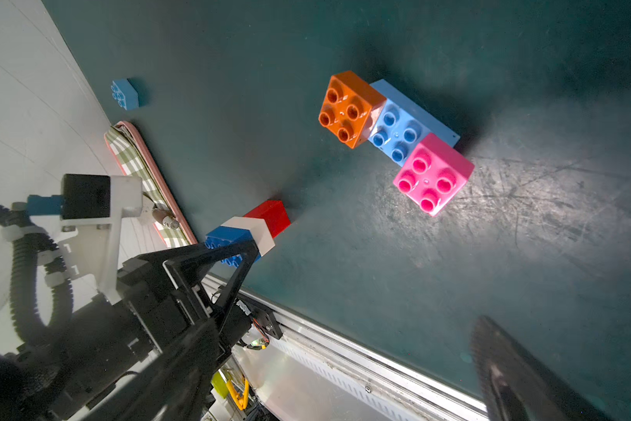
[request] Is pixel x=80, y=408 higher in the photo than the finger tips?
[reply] No.
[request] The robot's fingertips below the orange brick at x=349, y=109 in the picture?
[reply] Yes.
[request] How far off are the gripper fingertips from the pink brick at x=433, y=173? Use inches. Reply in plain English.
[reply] Straight-line range from the fingertips to the pink brick at x=433, y=173: 3.7 in.
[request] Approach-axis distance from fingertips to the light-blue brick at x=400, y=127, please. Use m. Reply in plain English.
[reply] Measured along the approach axis, the fingertips are short of the light-blue brick at x=400, y=127 by 0.104 m.
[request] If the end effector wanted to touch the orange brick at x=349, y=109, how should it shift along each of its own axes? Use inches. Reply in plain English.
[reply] The fingertips will meet the orange brick at x=349, y=109 after a gripper-frame move of 0.3 in right, 2.2 in up and 3.9 in forward.
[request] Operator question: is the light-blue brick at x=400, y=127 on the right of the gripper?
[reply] Yes.
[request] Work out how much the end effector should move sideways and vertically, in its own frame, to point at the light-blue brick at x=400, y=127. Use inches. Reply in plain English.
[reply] In the gripper's frame, pointing the fingers straight at the light-blue brick at x=400, y=127 calls for a shift of 1.6 in right and 1.8 in up.
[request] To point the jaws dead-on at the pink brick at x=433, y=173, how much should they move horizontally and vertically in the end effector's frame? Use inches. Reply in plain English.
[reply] The alignment correction needed for the pink brick at x=433, y=173 in gripper coordinates is 2.1 in right and 1.2 in up.
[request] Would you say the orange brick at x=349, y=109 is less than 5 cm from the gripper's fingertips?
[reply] No.
